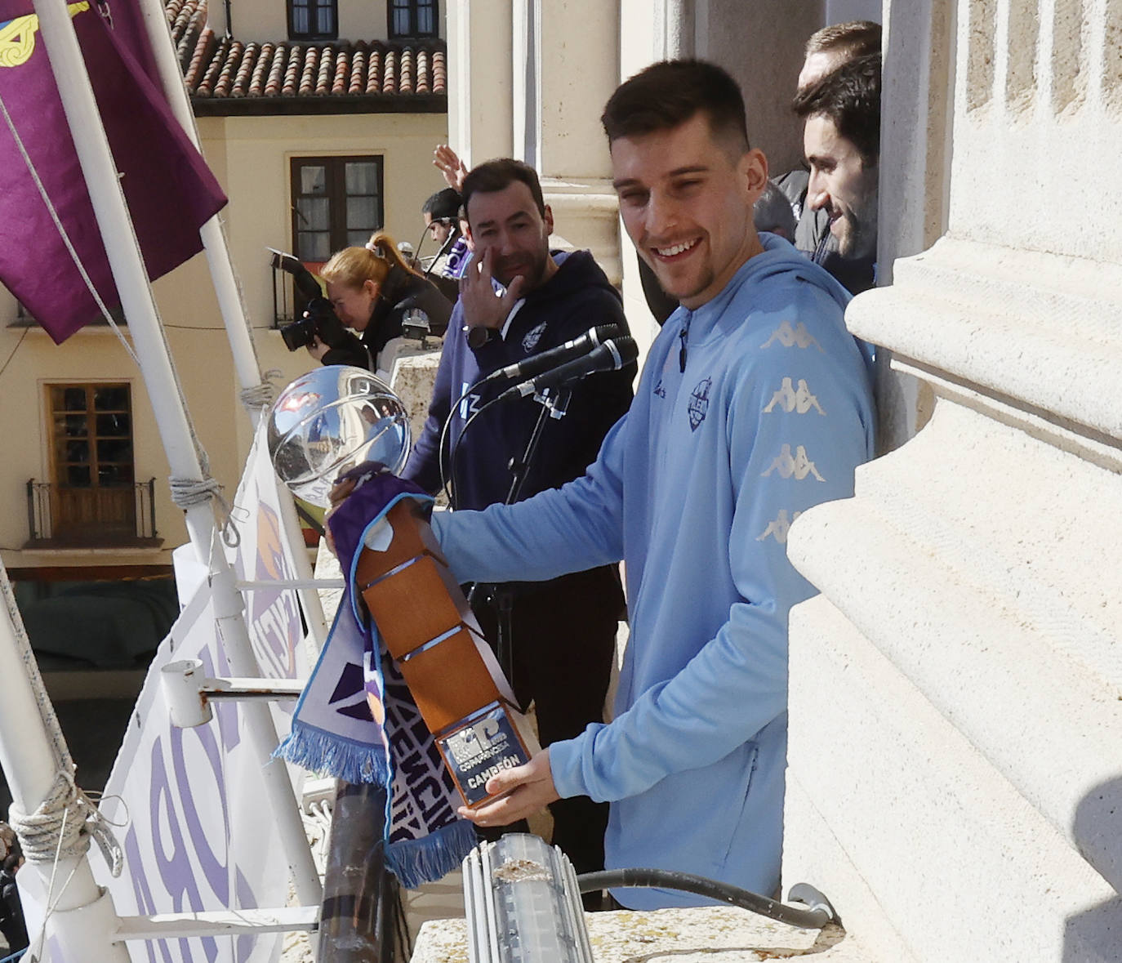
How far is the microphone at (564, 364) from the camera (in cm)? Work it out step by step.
Edges: (500, 393), (638, 352)
True size parallel to the image plane ≈ 23.9 cm
Size in pixels = √((638 − 500)² + (393 − 352)²) = 144 px
Focal length ≈ 1450 px
Distance from the camera = focal length × true size / size in pixels = 1450 × 23.9 / 144 = 240.7 cm
